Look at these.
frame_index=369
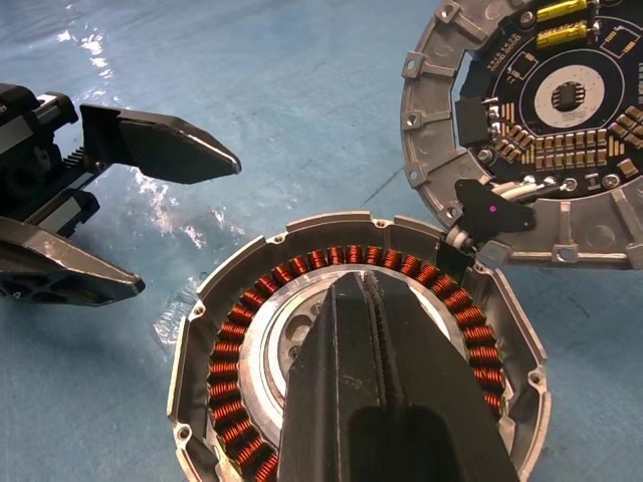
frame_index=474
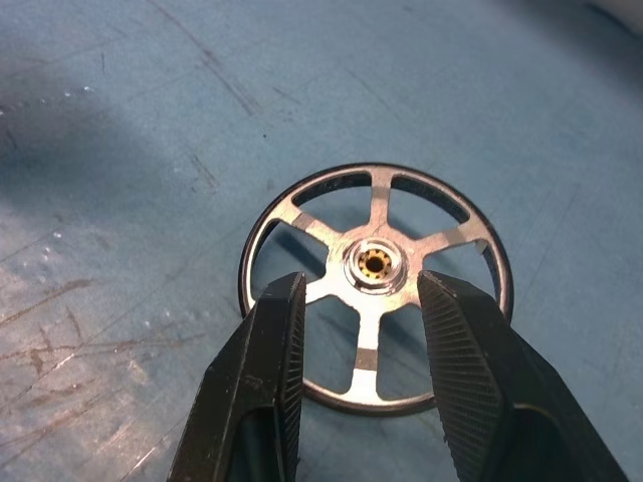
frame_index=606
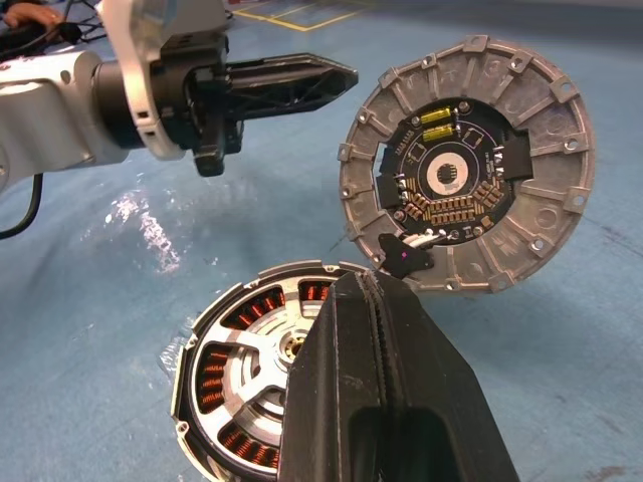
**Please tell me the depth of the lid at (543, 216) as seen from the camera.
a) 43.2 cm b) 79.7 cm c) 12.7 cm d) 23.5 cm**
c

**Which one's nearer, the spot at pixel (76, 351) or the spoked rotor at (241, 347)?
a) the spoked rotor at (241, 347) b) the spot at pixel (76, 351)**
a

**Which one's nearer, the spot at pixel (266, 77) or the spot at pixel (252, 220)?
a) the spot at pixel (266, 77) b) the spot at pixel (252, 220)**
a

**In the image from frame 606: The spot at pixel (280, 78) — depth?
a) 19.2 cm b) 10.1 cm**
a

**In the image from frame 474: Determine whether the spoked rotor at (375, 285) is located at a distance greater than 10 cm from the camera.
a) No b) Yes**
b

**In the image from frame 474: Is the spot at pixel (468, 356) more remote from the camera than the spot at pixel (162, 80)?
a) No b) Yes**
a

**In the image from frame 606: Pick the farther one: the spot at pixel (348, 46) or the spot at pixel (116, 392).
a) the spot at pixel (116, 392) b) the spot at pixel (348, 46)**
b

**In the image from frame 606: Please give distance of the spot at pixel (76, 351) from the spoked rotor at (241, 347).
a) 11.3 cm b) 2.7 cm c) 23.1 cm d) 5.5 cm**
a

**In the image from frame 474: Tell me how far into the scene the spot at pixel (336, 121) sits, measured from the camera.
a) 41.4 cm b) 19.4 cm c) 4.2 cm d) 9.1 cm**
b

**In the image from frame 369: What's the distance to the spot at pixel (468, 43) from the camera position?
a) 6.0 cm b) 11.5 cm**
b

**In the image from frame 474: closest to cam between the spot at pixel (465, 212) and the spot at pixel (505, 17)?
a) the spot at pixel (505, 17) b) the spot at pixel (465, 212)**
b

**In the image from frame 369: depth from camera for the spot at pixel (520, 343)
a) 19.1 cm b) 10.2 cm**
b

